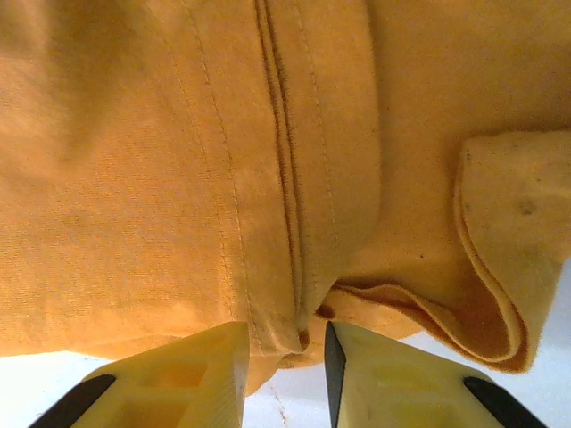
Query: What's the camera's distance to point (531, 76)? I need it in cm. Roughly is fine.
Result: 7 cm.
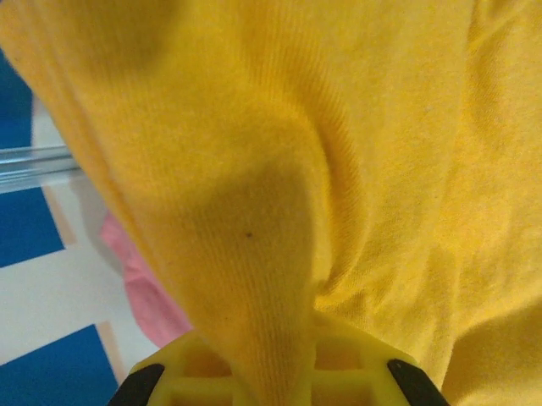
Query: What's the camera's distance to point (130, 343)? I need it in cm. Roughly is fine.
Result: 43 cm.
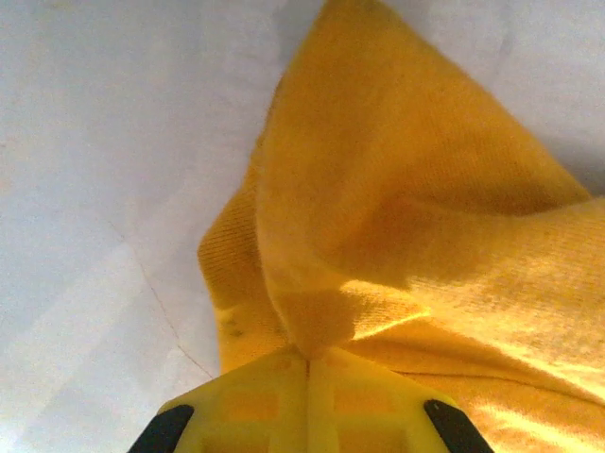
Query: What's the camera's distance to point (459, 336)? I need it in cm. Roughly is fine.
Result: 9 cm.
